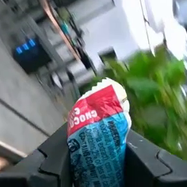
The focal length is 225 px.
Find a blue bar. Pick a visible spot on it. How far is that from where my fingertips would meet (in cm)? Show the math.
Where the fingertips would meet: pixel (93, 132), depth ≈ 11.0 cm
Blue bar: pixel (94, 167), depth ≈ 7.7 cm
Forward = object depth - fingertip depth = 7.7 - 11.0 = -3.3 cm
Right of the fingertips ≈ -0.3 cm
Down from the fingertips ≈ 0.6 cm
Distance = √(forward² + right² + down²) = √((-3.3)² + (-0.3)² + 0.6²) = 3.4 cm
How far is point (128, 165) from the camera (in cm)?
8.0
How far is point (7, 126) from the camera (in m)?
2.590
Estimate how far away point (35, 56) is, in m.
3.969
